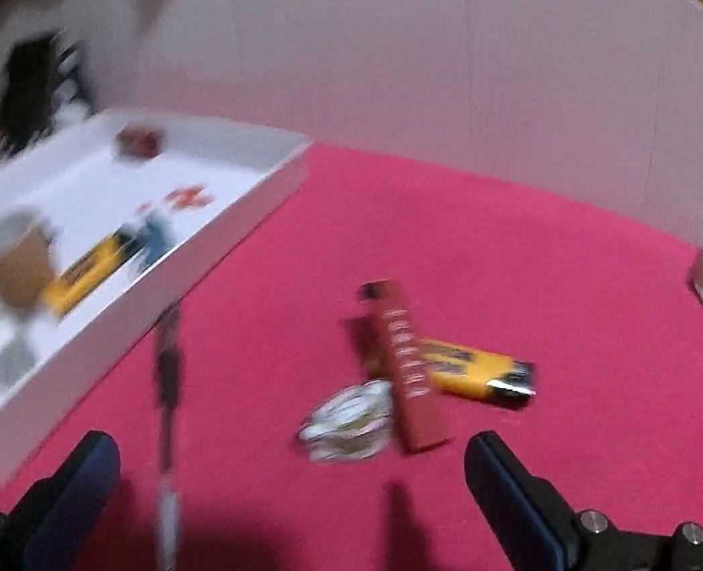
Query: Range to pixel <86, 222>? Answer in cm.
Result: The camera is 26.8cm from pixel <86, 222>.
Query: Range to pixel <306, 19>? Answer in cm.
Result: The camera is 32.7cm from pixel <306, 19>.
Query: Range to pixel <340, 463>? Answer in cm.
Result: The camera is 15.7cm from pixel <340, 463>.
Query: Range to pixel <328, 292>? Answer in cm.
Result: The camera is 23.3cm from pixel <328, 292>.
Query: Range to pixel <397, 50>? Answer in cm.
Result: The camera is 32.9cm from pixel <397, 50>.
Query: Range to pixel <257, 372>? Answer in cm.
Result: The camera is 18.8cm from pixel <257, 372>.
